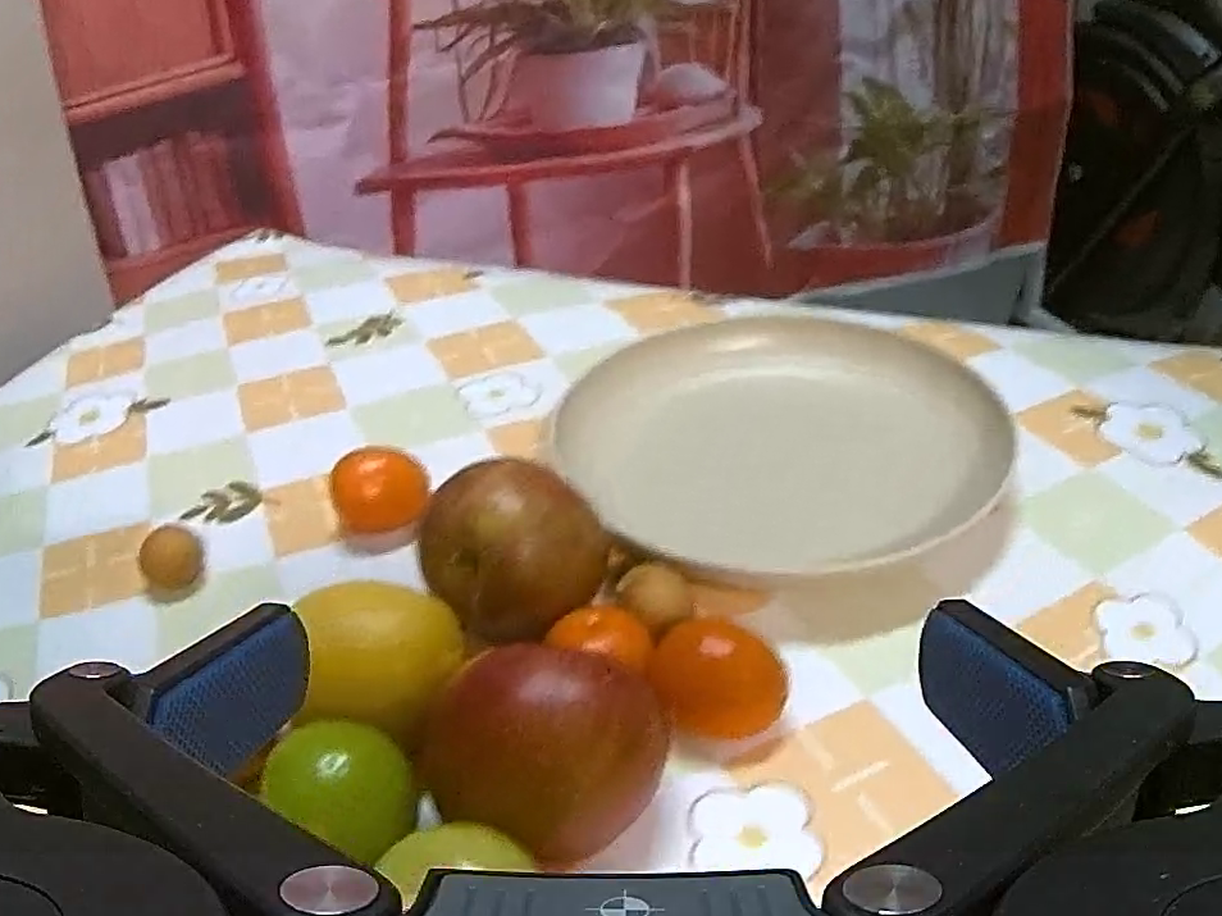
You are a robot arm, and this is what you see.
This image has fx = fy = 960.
**In a top-to-bottom list of what's in the photo, would the small round orange tangerine located at column 375, row 487 be placed ahead of the lemon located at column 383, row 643?**
yes

**If the robot must leave behind whichever item appears nearer the bottom of the photo, which of the red apple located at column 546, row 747 or the small round orange tangerine located at column 375, row 487 does it take?**
the small round orange tangerine

**To get the small round orange tangerine located at column 375, row 487 centred in the shot as soon as possible, should the camera turn left or right?**
left

